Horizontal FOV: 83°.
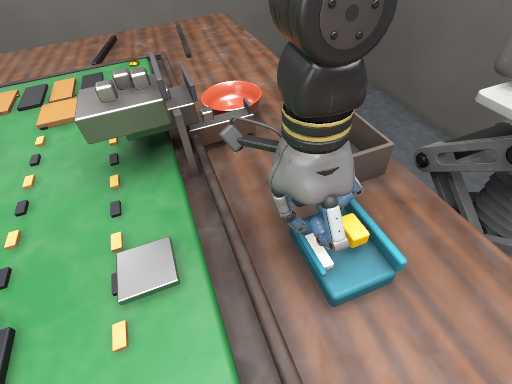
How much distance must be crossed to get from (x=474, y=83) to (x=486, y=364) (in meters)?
1.602

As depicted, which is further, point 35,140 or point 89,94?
point 35,140

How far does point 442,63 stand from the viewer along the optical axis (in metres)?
1.558

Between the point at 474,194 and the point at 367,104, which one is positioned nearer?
the point at 474,194

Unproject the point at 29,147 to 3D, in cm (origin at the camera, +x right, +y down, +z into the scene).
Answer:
(-38.3, -7.5, 49.3)

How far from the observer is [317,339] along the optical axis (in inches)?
11.57

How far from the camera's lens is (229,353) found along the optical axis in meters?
0.251

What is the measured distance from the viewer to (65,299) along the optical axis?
0.294 meters

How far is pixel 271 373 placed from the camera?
0.259 m

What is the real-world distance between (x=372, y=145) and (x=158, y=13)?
2.186 m

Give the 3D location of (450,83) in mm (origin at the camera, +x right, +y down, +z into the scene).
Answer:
(1033, -576, 1549)

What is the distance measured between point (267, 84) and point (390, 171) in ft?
1.221

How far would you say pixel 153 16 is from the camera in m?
2.066

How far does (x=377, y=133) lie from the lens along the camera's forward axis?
43.3 cm

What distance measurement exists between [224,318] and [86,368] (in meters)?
0.124

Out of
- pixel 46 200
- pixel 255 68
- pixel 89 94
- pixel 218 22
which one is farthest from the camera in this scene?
pixel 218 22

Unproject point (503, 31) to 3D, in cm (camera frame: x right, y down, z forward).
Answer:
(106.0, -68.8, 124.9)

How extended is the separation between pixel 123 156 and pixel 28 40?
2.158 m

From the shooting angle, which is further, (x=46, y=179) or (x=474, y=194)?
(x=474, y=194)

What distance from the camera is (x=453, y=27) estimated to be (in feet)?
4.741

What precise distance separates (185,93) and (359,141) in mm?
290

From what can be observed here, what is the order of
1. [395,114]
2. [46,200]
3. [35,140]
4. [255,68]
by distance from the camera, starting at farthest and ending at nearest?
[395,114]
[255,68]
[35,140]
[46,200]

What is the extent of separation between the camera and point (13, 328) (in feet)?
0.910
